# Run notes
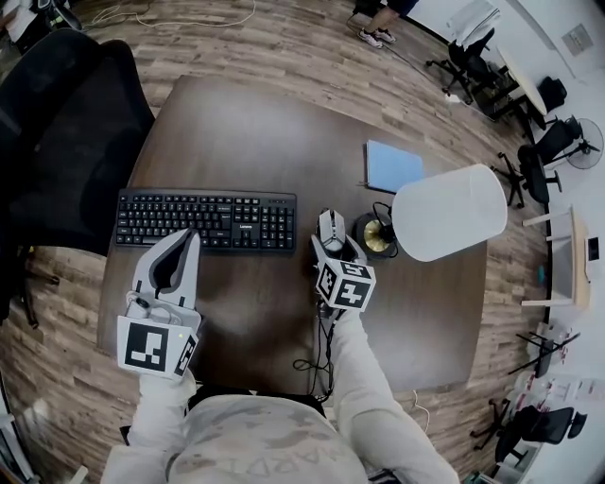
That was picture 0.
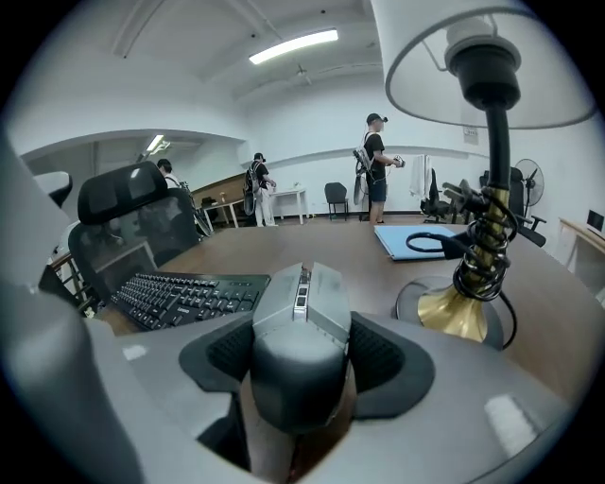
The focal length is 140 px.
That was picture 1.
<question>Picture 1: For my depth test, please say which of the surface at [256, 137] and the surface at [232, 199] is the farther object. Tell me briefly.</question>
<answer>The surface at [232, 199] is the farther one.</answer>
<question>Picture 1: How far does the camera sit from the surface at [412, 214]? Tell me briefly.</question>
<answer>Around 9.5 feet.</answer>
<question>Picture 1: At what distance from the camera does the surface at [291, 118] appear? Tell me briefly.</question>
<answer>The camera is 8.8 feet from the surface at [291, 118].</answer>
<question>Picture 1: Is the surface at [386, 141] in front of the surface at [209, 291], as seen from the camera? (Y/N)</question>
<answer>N</answer>
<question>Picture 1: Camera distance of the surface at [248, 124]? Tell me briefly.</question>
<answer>Depth: 9.8 feet.</answer>
